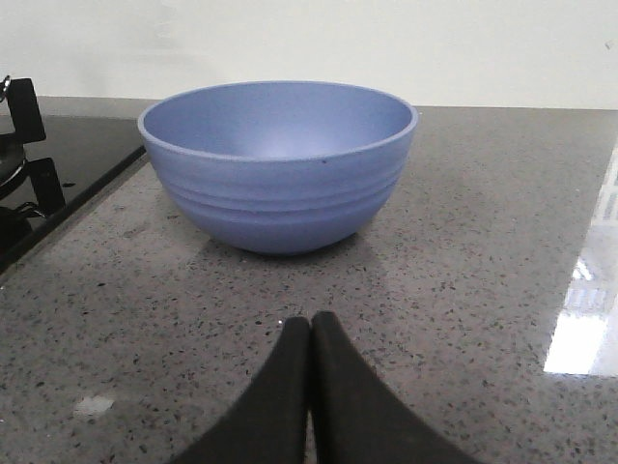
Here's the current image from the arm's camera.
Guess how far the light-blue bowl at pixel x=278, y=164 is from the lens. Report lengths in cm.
It's 19.6 centimeters away.
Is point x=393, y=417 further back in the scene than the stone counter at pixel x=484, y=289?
No.
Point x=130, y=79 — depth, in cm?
Depth: 56.5 centimeters.
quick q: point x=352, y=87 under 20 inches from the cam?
Yes.
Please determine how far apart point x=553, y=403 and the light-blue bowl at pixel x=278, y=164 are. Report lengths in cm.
It's about 14.0 centimeters.
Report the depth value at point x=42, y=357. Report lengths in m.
Point x=42, y=357 sits about 0.199 meters away.
